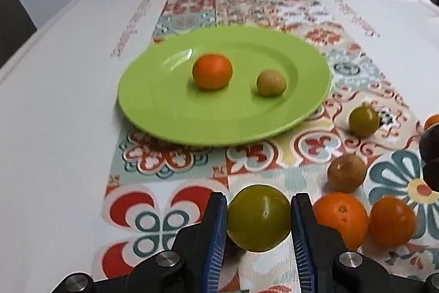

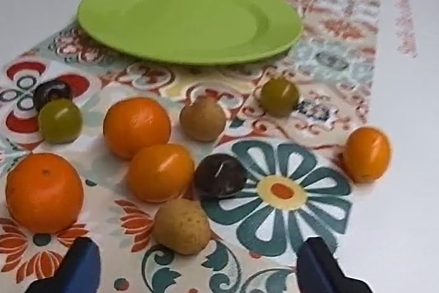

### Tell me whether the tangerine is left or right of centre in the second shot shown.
Left

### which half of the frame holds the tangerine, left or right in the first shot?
Right

